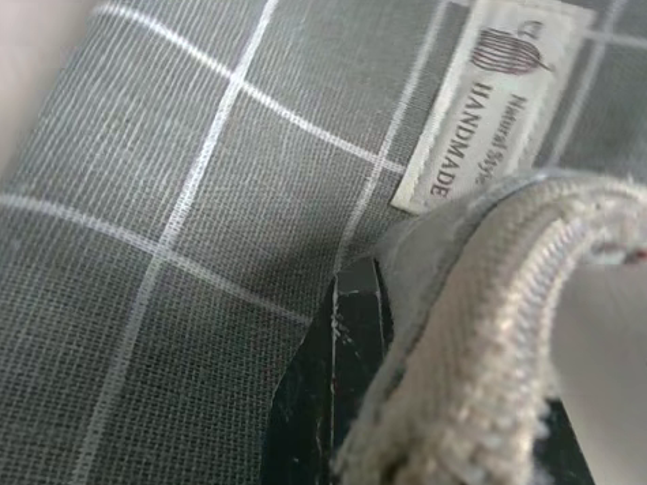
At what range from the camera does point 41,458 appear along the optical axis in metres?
0.07

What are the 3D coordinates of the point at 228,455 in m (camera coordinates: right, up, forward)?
(-0.014, -0.031, 0.079)

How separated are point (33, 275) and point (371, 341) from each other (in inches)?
1.88

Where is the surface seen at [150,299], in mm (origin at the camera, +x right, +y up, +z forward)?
(-26, -9, 82)

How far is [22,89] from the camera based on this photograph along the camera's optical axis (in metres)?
0.11

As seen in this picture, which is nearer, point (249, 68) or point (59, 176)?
point (59, 176)

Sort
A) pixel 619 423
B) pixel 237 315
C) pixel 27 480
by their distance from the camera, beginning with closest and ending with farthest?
1. pixel 27 480
2. pixel 237 315
3. pixel 619 423

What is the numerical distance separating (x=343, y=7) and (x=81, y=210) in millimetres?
72

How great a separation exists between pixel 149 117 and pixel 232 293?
33 millimetres

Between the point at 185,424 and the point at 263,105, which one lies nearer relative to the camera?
the point at 185,424

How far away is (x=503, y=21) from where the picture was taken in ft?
0.37

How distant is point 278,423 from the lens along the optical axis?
6.3 cm

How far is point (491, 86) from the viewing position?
116 millimetres

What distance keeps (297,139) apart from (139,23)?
3.6 centimetres

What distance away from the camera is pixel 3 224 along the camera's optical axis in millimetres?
77

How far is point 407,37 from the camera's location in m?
0.12

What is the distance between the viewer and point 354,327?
68 mm

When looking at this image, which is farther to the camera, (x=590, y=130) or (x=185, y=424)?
(x=590, y=130)

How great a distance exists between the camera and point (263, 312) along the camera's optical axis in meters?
0.09

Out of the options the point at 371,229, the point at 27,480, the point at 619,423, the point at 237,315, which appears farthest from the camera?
the point at 619,423

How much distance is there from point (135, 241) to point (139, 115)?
0.02 m

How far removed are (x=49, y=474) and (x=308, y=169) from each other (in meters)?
0.07

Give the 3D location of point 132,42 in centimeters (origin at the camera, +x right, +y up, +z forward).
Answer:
(-3.4, 3.6, 9.7)
